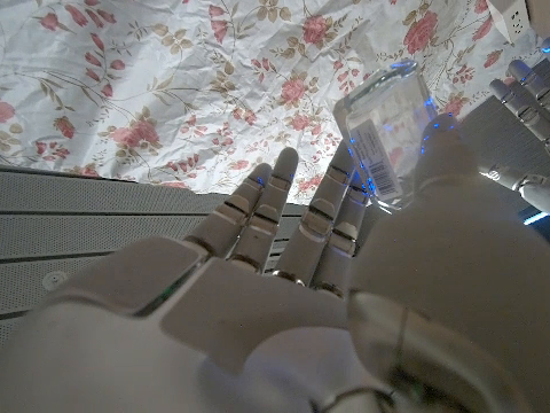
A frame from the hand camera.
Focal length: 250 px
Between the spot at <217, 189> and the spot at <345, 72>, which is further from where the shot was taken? The spot at <217, 189>
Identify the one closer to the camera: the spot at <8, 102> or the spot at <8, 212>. The spot at <8, 102>
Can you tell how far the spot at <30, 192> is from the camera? 124.2 centimetres
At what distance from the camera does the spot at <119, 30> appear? 44.3 centimetres
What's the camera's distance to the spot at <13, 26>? 41.7 centimetres
